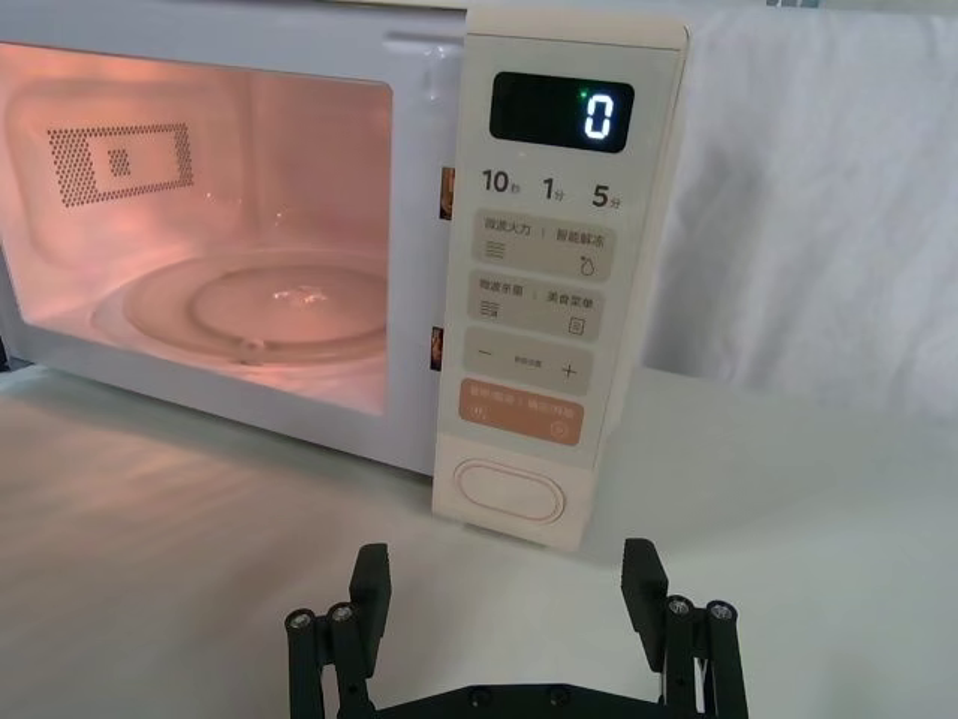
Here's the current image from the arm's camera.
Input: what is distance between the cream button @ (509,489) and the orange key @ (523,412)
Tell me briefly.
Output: Looks like 45 millimetres.
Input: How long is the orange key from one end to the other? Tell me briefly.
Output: Estimated 58 millimetres.
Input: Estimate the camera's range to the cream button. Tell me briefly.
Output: It's 292 millimetres away.
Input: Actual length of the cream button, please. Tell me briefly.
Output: around 57 millimetres
